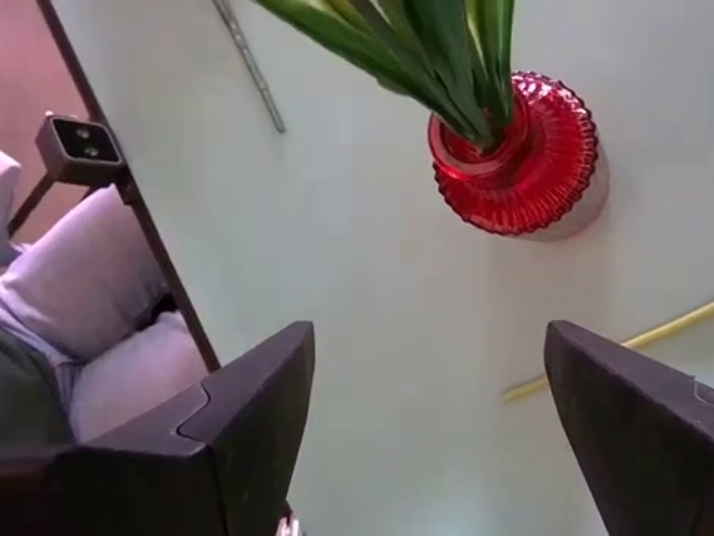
<question>Length of the straight line joining the surface at (665, 352) and the red vase at (519, 146)?</question>
<answer>Roughly 15.5 cm</answer>
<question>Looking at this photo, what's the depth of the red vase at (519, 146)?</question>
<answer>Roughly 12.9 cm</answer>
<question>Tell me how far into the scene the surface at (665, 352) sits, measured from the camera.</question>
<answer>Roughly 21.8 cm</answer>
<question>Would you say the surface at (356, 173) is behind the surface at (677, 305), depth-wise, from the camera's view? Write 1 for yes and 0 for no.</question>
<answer>1</answer>
<question>Let me check the distance from the surface at (677, 305) to the surface at (601, 295).</question>
<answer>Roughly 3.4 cm</answer>
<question>Please tell me whether the surface at (140, 216) or the surface at (60, 298) is farther from the camera.</question>
<answer>The surface at (60, 298)</answer>
<question>Tell me the distance from the viewpoint to the surface at (673, 244).</question>
<answer>Roughly 21.5 cm</answer>
<question>At what distance from the camera does the surface at (601, 295) appear?</question>
<answer>Roughly 23.2 cm</answer>
